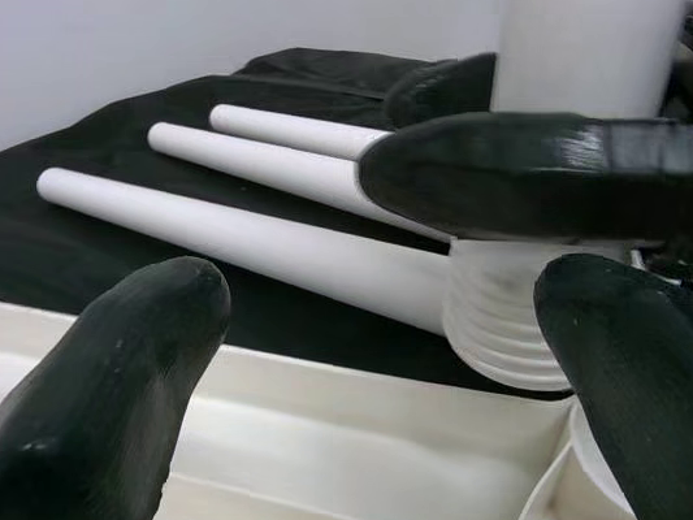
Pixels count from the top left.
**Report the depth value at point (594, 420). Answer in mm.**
86 mm.

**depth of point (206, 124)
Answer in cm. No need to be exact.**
49 cm.

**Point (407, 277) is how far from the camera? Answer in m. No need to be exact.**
0.22 m.

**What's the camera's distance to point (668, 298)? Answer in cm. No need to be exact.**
7 cm.

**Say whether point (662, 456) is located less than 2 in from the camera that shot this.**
No.

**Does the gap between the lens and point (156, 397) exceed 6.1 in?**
No.

